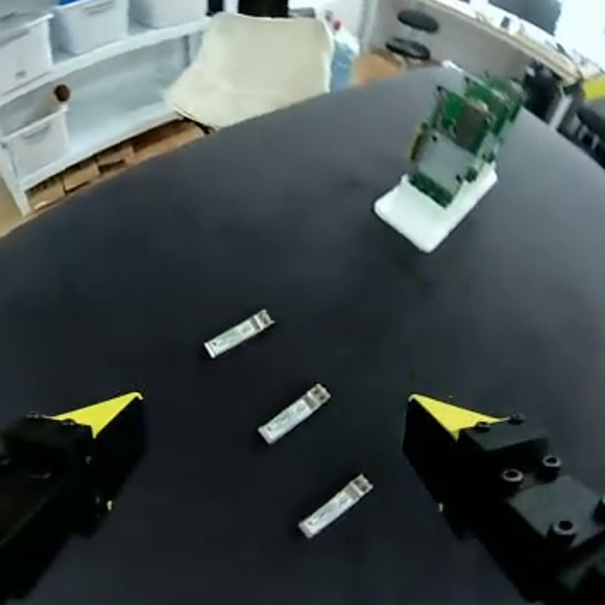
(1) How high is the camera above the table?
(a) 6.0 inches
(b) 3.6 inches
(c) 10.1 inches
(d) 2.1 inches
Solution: (c) 10.1 inches
